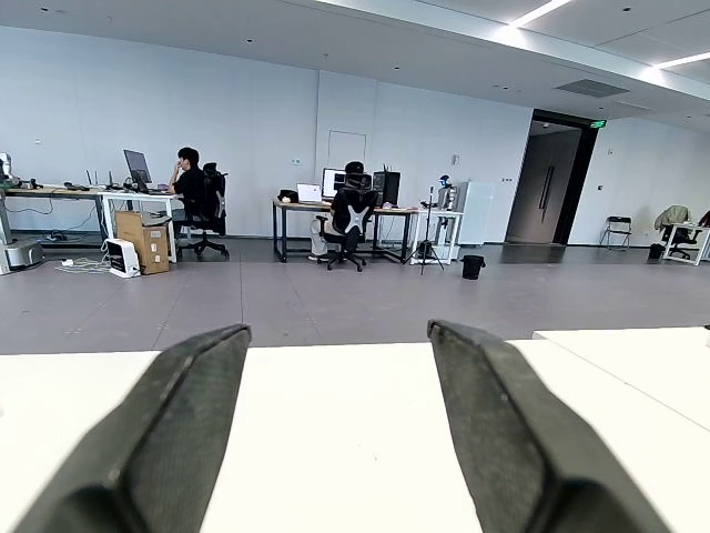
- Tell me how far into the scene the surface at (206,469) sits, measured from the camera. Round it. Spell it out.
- seven centimetres
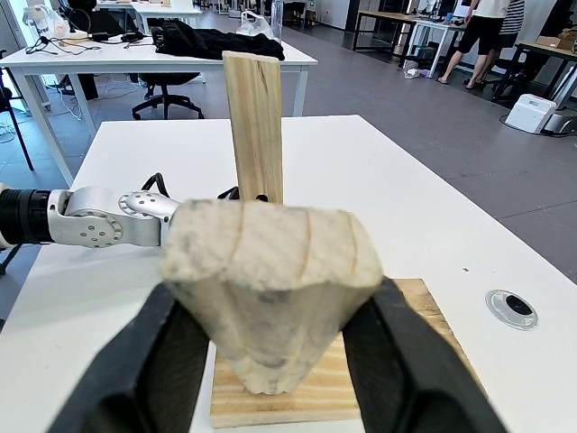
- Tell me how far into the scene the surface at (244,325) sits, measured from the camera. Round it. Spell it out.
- seven centimetres
